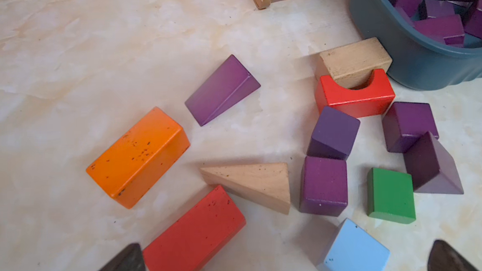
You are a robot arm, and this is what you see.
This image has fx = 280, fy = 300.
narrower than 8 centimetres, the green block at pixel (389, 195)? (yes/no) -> yes
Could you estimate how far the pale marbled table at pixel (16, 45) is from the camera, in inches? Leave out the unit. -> 10.7
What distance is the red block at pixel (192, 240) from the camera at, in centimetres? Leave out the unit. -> 17.7
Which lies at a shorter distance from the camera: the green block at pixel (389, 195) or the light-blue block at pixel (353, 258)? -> light-blue block
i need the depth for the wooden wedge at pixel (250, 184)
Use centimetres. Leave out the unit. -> 18.4
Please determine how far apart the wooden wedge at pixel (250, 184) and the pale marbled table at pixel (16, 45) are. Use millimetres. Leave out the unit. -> 272
